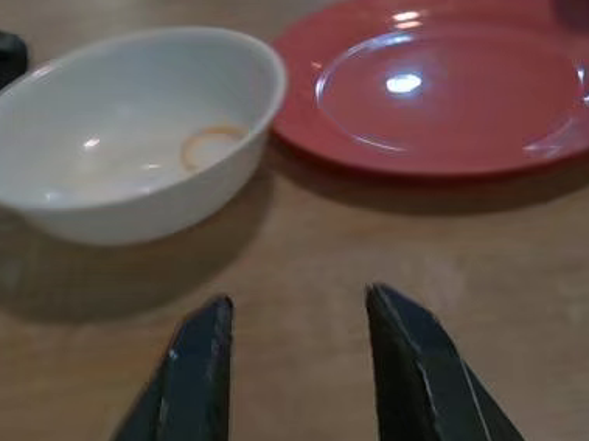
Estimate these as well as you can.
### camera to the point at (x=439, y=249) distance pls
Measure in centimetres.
Around 25.9 cm

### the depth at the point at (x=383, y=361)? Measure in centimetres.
Around 9.4 cm

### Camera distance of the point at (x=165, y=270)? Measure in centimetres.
Around 27.3 cm

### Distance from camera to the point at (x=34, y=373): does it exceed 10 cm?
Yes

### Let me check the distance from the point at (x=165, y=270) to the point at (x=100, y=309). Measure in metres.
Around 0.032 m

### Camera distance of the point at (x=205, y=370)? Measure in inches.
Around 3.2 in

